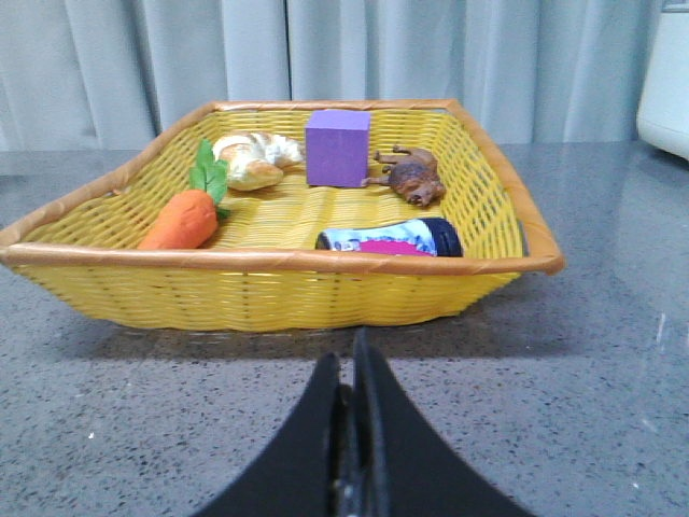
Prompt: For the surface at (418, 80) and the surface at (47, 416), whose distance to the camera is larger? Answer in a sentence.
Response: The surface at (418, 80) is the more distant one.

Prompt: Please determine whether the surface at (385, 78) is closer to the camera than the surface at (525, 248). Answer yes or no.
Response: No.

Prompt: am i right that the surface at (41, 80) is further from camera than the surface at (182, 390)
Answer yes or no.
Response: Yes.

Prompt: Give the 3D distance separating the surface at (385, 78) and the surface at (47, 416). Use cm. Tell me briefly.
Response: Roughly 59.5 centimetres.

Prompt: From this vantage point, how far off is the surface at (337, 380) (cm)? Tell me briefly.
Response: Around 9.8 centimetres.

